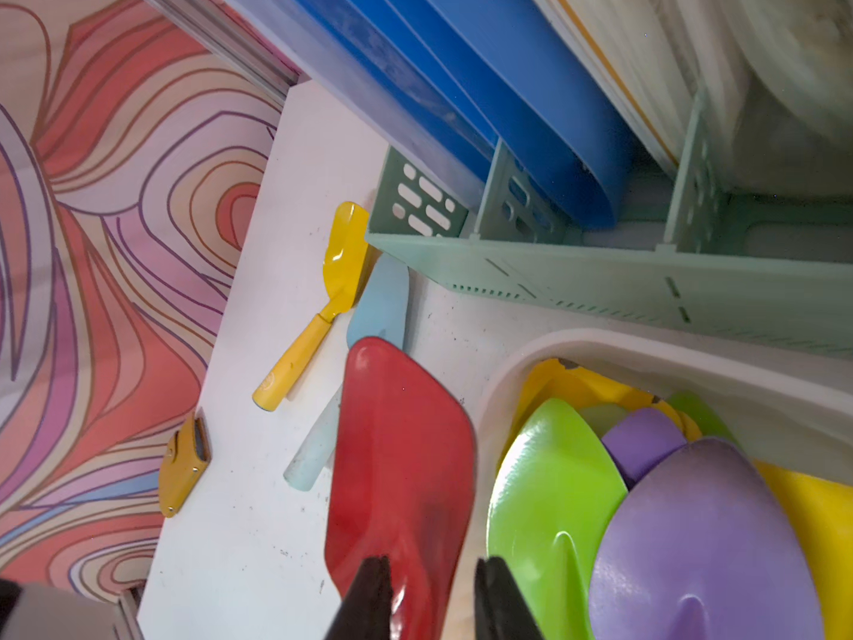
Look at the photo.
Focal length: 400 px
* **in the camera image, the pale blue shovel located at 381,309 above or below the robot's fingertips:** above
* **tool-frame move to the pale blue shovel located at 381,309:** left: 51 mm, down: 33 mm, forward: 255 mm
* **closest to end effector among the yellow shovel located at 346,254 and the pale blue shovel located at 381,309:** the pale blue shovel
